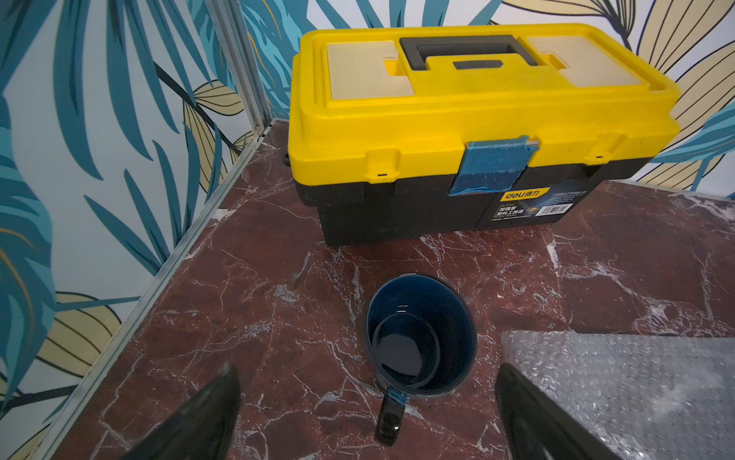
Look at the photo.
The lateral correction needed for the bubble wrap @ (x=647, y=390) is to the right.
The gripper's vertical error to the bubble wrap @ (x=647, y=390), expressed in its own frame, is 166 mm down.
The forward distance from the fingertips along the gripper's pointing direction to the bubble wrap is 101 mm.
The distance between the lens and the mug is 281 mm.
